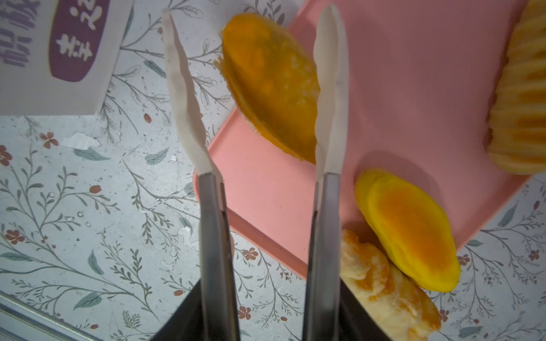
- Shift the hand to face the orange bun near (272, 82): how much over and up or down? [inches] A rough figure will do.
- 0 inches to the right / 3 inches up
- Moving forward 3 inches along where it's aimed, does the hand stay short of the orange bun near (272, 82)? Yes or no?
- no
